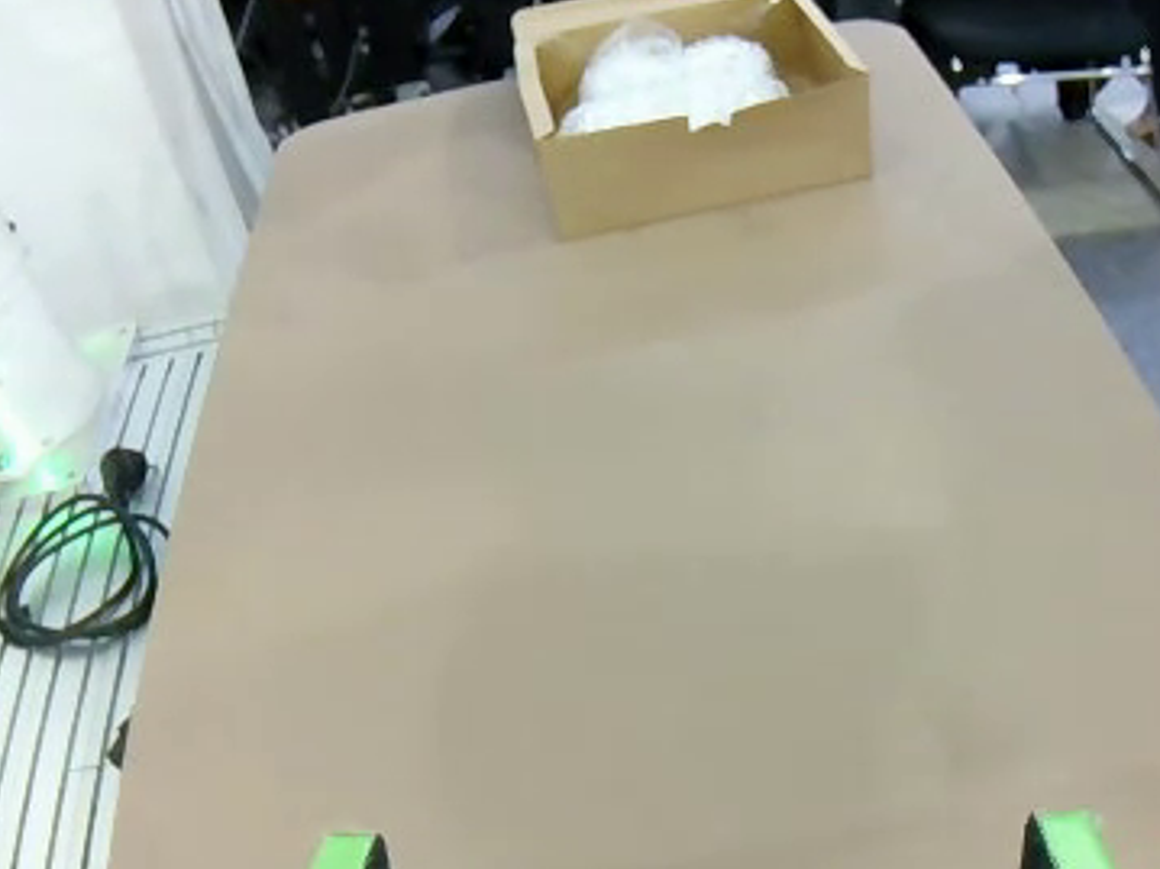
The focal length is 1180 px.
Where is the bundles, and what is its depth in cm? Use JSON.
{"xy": [673, 79], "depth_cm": 83.8}
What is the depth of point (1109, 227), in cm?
231.0
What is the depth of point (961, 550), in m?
0.596
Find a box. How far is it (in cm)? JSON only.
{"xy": [706, 166], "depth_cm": 81.6}
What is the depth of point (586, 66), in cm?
93.5
